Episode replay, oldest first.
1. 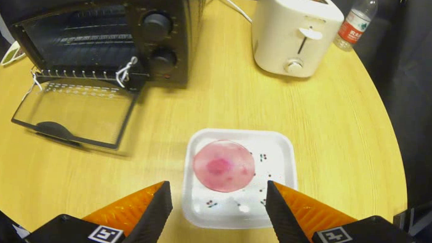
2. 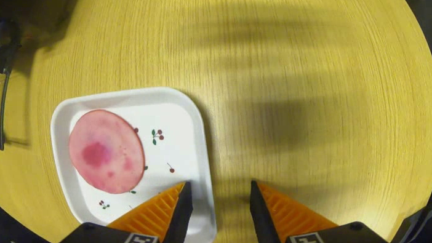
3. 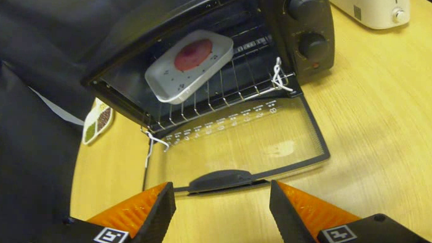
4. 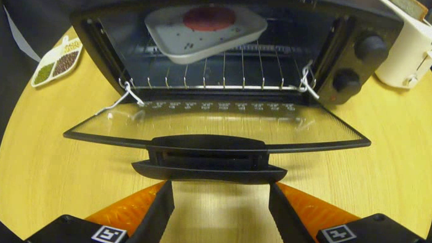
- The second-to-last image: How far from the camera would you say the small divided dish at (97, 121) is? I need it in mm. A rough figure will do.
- 527 millimeters from the camera.
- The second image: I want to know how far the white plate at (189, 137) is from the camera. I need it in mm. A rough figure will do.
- Its depth is about 145 millimeters.
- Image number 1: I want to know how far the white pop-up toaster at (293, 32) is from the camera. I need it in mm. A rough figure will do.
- About 256 millimeters.
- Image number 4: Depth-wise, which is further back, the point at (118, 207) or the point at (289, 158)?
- It's the point at (289, 158).
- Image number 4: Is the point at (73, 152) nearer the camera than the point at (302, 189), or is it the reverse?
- The point at (302, 189), by the look of it.
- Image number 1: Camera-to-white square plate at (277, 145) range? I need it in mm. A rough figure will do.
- I'd say 287 millimeters.
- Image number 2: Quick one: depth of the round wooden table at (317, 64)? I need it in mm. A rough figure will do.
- Around 135 millimeters.
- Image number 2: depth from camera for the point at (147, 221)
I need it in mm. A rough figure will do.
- About 90 millimeters from the camera.
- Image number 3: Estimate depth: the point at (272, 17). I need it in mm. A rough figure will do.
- About 172 millimeters from the camera.
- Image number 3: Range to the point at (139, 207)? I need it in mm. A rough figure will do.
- 106 millimeters or so.
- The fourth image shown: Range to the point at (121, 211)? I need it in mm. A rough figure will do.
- The camera is 99 millimeters from the point at (121, 211).
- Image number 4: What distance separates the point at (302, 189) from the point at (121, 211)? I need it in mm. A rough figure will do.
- I'd say 193 millimeters.
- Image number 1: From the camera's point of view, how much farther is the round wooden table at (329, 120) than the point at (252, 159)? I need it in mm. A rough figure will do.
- 53 millimeters.
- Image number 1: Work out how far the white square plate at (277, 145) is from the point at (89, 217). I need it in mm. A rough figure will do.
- I'd say 265 millimeters.
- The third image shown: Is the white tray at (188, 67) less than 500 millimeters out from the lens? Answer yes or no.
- yes
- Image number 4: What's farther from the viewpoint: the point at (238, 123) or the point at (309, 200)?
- The more distant is the point at (238, 123).
